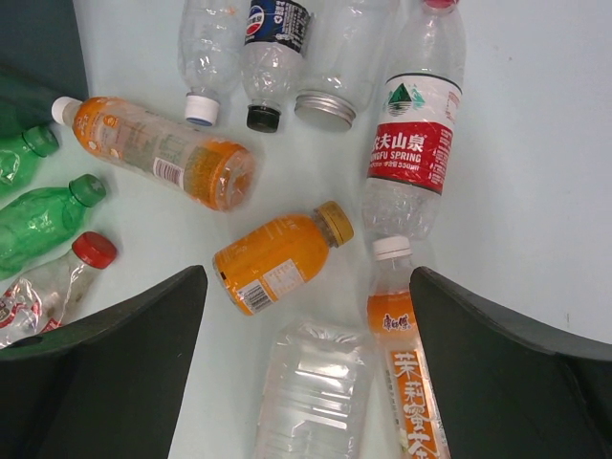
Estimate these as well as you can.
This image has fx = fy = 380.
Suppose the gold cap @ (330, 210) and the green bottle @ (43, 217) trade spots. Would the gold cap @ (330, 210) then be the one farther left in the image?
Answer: yes
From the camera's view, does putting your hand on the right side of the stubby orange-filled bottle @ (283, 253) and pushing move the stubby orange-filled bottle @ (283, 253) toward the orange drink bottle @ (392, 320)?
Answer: no
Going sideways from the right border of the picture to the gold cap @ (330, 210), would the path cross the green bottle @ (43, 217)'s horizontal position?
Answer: no
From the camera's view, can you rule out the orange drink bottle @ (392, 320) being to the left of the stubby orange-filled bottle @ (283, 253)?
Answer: yes
